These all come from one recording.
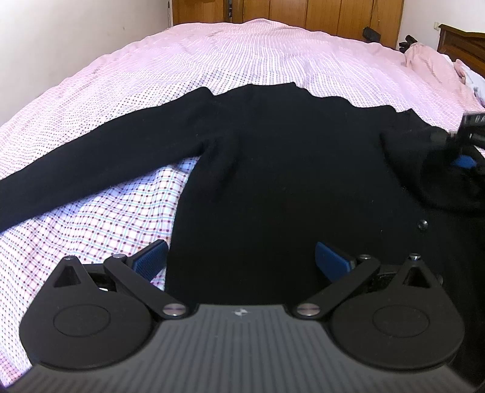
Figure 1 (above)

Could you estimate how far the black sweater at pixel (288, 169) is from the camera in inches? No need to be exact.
about 8 inches

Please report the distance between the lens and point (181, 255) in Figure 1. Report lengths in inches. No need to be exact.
about 6 inches

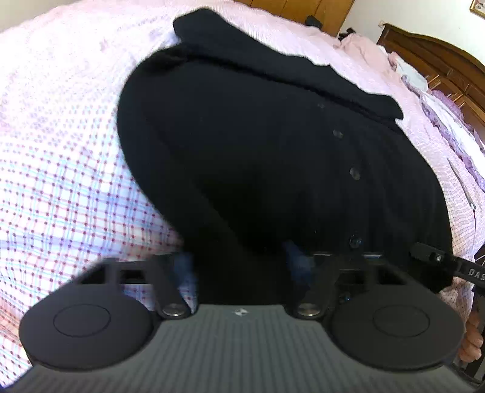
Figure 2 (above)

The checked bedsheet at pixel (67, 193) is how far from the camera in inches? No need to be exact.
about 4 inches

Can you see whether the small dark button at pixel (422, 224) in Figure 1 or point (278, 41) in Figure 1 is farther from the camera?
point (278, 41) in Figure 1

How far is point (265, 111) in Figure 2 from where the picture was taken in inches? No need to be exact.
about 8 inches

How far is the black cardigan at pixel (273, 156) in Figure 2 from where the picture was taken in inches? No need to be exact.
about 7 inches

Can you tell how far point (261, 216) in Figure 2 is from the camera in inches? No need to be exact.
about 6 inches

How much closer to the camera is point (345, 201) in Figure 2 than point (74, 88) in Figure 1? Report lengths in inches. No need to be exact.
9 inches

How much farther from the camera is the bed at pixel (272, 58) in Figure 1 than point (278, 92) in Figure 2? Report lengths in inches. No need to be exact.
10 inches

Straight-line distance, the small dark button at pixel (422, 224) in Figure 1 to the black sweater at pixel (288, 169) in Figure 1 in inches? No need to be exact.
about 6 inches

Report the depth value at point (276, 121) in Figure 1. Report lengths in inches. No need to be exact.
about 11 inches

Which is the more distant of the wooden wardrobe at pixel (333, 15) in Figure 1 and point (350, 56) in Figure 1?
the wooden wardrobe at pixel (333, 15) in Figure 1

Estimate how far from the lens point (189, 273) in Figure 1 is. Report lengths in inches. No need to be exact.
about 6 inches

